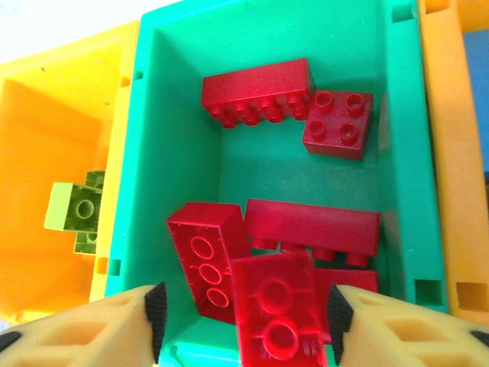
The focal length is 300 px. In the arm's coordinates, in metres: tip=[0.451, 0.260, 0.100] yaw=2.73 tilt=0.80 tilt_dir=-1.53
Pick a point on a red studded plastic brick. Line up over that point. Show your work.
Red studded plastic brick: pixel (275, 314)
Spot straight below the gripper: (275, 292)
Offset right in the image ≈ -0.001 m
Offset up in the image ≈ -0.008 m
Image right, in the arm's axes = (cos(yaw), sin(yaw)) = (cos(2.73), sin(2.73)) = (-0.916, 0.400)
Image up, in the arm's axes = (-sin(yaw), cos(yaw)) = (-0.400, -0.916)
Move = offset right × image right + offset up × image up = -0.001 × (-0.916, 0.400) + (-0.008) × (-0.400, -0.916) = (0.004, 0.007) m
Target = tip + move = (0.451, 0.260) + (0.004, 0.007) = (0.455, 0.267) m
Length of the move = √(0.004² + 0.007²) = 0.008 m
Lined up already (within 0.02 m)? 0.008 < 0.02, so yes
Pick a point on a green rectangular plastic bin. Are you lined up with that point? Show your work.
Green rectangular plastic bin: pixel (176, 115)
Spot straight below the gripper: (275, 292)
Offset right in the image ≈ -0.052 m
Offset up in the image ≈ 0.086 m
Image right, in the arm's axes = (cos(yaw), sin(yaw)) = (cos(2.73), sin(2.73)) = (-0.916, 0.400)
Image up, in the arm's axes = (-sin(yaw), cos(yaw)) = (-0.400, -0.916)
Move = offset right × image right + offset up × image up = -0.052 × (-0.916, 0.400) + 0.086 × (-0.400, -0.916) = (0.013, -0.100) m
Target = tip + move = (0.451, 0.260) + (0.013, -0.100) = (0.464, 0.160) m
Length of the move = √(0.013² + (-0.100)²) = 0.101 m
Lined up (within 0.02 m)? 0.101 ≥ 0.02, so no
